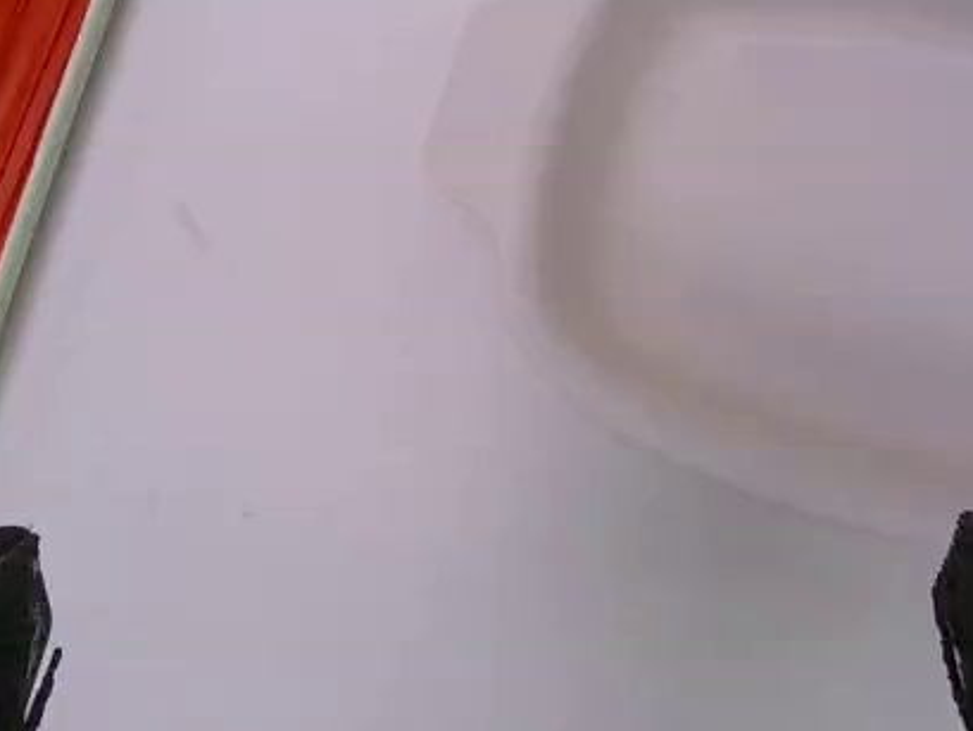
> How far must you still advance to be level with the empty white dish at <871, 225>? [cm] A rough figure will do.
15
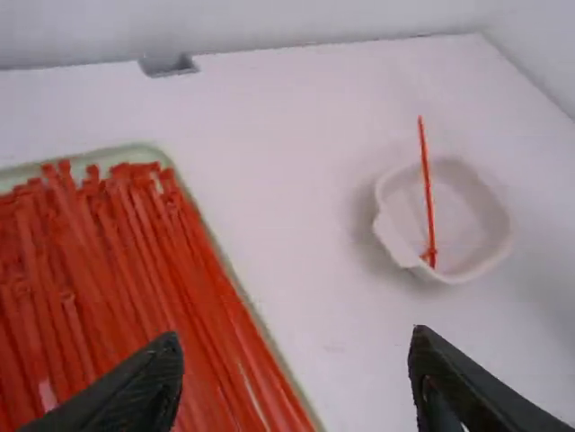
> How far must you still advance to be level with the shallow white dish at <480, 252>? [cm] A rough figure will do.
29
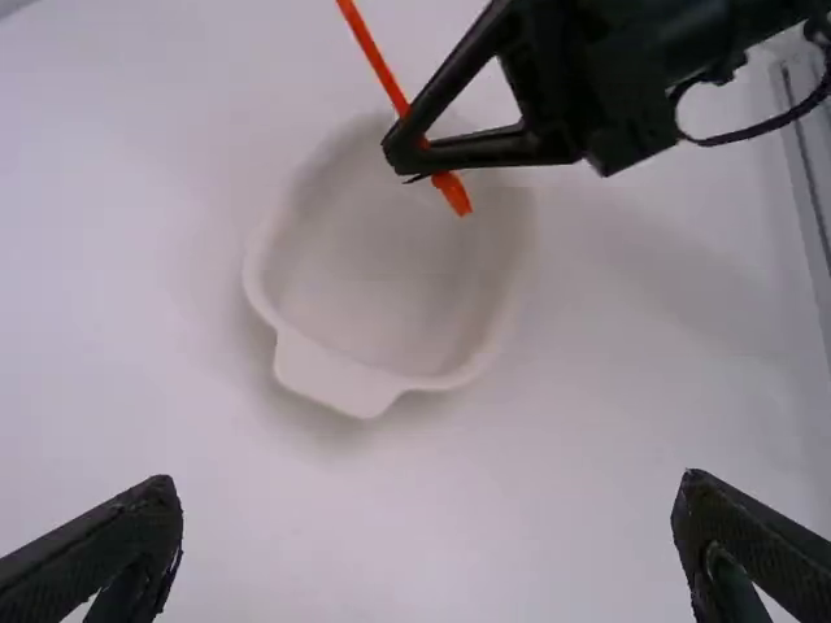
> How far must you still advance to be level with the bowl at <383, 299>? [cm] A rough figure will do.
21
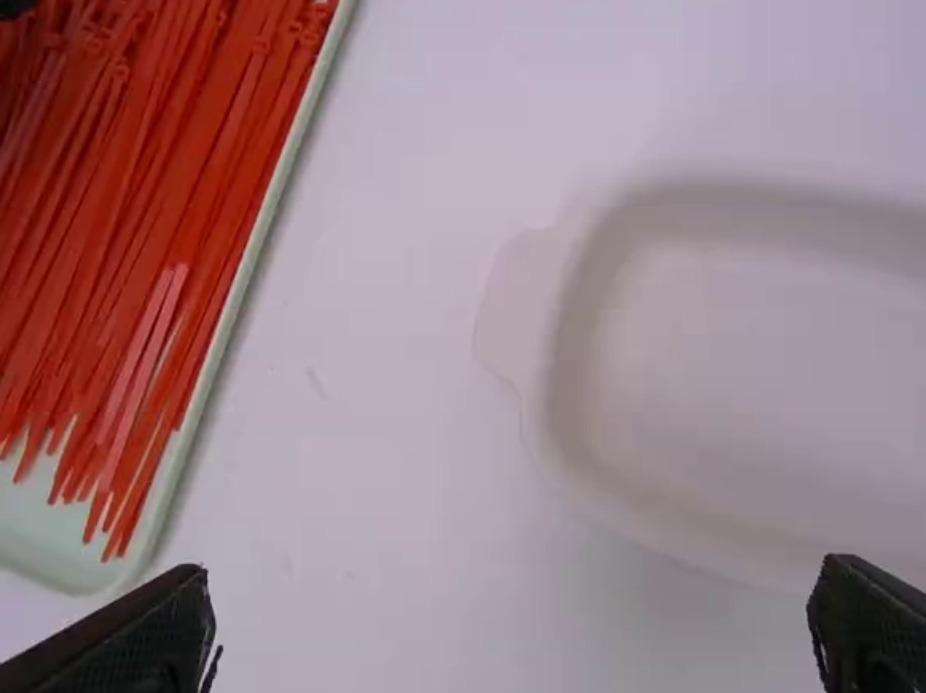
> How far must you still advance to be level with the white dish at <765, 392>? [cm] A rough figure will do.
15
